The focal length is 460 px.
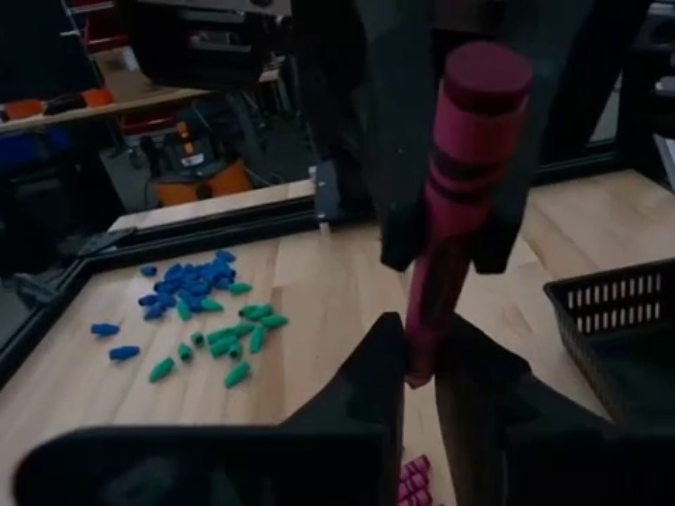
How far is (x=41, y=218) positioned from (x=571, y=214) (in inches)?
111.37

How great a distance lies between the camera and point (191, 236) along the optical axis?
2.053 ft

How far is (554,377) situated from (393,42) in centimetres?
30.7

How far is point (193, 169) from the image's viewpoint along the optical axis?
2.35 meters

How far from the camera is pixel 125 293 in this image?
56.1cm

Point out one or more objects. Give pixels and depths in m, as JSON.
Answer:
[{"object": "magenta crayon", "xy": [456, 197], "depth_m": 0.057}]

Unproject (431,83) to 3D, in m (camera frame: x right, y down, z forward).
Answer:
(0.015, -0.028, 0.073)

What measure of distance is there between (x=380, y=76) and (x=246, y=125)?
2.90 m

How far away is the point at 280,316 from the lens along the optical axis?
1.462 ft

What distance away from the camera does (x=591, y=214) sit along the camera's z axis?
495 millimetres

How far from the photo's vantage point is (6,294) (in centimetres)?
259.8

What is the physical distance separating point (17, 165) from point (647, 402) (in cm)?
323.7

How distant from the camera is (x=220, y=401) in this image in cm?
37.4

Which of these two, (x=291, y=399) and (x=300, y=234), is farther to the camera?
(x=300, y=234)

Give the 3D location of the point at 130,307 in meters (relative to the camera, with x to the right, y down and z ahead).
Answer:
(-0.230, 0.061, 0.533)

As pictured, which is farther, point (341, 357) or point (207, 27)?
point (341, 357)

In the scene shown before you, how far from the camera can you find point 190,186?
2.27m

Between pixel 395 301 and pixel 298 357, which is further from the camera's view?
pixel 395 301
